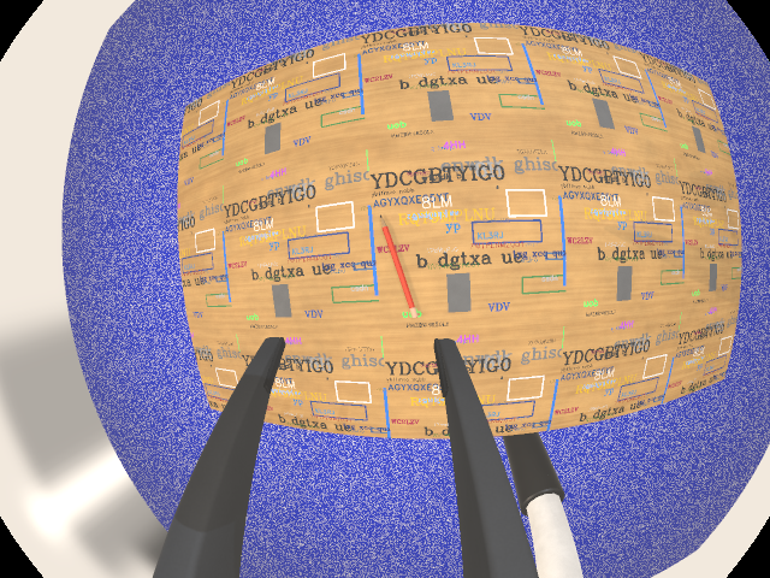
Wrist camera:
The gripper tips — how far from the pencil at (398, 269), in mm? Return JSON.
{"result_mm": 247}

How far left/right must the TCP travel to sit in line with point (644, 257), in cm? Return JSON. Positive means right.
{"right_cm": 39.8}

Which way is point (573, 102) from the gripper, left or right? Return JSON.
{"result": "right"}

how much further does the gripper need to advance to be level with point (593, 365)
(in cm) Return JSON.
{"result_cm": 11.8}

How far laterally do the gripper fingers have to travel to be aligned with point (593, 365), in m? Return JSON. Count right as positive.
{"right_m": 0.323}

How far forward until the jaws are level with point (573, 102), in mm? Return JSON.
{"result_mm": 297}

